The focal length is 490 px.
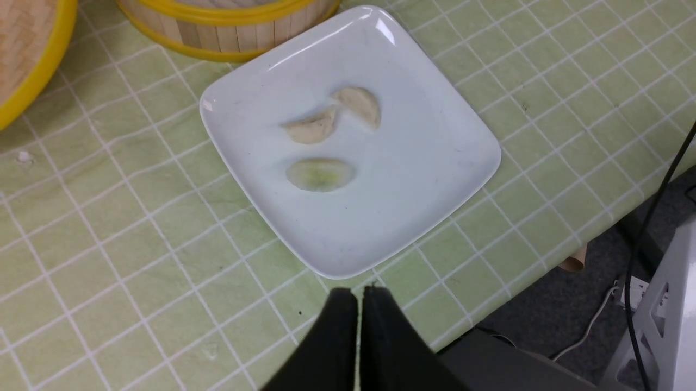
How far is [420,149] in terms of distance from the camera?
19.61 inches

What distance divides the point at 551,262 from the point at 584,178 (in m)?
0.10

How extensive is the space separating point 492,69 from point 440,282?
0.25 meters

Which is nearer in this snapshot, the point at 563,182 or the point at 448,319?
the point at 448,319

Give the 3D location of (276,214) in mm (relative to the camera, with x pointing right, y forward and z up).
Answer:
(-68, 453, -12)

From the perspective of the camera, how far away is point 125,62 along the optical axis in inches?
19.32

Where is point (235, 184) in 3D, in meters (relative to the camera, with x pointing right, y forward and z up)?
(-0.109, 0.467, 0.016)

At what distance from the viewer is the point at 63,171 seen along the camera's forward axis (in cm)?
45.0

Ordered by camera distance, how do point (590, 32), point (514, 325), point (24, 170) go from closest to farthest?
1. point (24, 170)
2. point (590, 32)
3. point (514, 325)

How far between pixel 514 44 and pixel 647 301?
13.06 inches

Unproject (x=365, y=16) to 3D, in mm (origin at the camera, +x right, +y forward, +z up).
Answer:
(16, 519, 196)

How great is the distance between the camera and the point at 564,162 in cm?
52.2

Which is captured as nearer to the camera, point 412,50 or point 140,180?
point 140,180

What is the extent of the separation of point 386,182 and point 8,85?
1.096 ft

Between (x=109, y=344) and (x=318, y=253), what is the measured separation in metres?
0.19

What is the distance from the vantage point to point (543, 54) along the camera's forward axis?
1.844 ft

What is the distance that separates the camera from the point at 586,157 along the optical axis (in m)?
0.53

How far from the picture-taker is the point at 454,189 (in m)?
0.48

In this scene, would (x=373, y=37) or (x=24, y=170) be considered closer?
(x=24, y=170)

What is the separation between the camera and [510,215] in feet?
1.62

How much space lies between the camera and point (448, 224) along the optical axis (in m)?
0.48

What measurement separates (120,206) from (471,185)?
328mm

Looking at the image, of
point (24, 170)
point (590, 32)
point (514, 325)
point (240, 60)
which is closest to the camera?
point (24, 170)
